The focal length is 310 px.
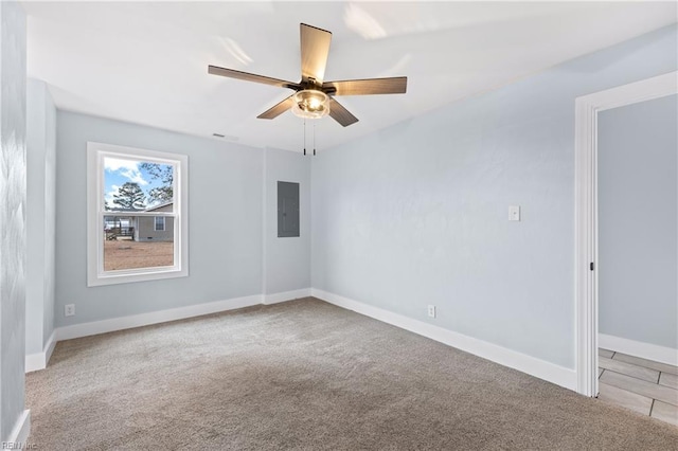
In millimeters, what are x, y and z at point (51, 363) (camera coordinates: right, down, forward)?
(-2573, 1237, 2766)

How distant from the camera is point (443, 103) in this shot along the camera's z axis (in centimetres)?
317

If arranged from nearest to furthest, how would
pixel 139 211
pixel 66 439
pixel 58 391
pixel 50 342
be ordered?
pixel 66 439, pixel 58 391, pixel 50 342, pixel 139 211

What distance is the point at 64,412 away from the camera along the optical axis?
2070 mm

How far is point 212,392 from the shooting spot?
2.32 metres

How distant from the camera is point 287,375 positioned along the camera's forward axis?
2584 millimetres

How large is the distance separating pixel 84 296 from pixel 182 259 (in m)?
1.08

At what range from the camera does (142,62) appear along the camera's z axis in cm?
238

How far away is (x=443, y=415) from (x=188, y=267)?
3536 mm

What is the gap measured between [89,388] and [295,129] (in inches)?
128

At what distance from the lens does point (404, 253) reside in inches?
147

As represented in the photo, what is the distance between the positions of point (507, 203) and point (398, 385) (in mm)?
1813

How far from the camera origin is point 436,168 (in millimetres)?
3371

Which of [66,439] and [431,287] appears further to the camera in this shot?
[431,287]

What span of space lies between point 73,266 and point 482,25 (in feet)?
14.5

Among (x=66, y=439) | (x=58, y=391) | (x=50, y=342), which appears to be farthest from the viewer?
(x=50, y=342)

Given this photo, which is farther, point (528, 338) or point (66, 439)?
point (528, 338)

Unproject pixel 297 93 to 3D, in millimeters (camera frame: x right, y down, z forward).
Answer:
(-279, -878, 2059)

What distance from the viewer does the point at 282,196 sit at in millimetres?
5023

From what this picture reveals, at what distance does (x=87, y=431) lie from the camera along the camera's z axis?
1.88m

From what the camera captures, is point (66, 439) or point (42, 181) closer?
point (66, 439)

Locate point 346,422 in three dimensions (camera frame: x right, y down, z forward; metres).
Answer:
(0.05, 1.25, 1.96)

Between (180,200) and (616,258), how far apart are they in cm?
508
